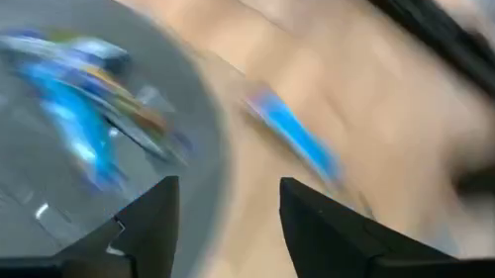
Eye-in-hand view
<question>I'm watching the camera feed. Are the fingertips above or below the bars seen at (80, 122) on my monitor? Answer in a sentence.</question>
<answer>The fingertips appear below the bars seen at (80, 122) in the frame.</answer>
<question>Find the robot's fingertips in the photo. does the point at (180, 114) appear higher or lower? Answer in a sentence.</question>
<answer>In the photo, the point at (180, 114) appears higher than the robot's fingertips.</answer>
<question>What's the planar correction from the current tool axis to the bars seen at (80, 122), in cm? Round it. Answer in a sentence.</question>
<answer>The sideways and vertical offset from the gripper's axis to the bars seen at (80, 122) is 12cm to the left and 3cm down.</answer>
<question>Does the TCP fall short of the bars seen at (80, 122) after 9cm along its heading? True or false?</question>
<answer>true</answer>
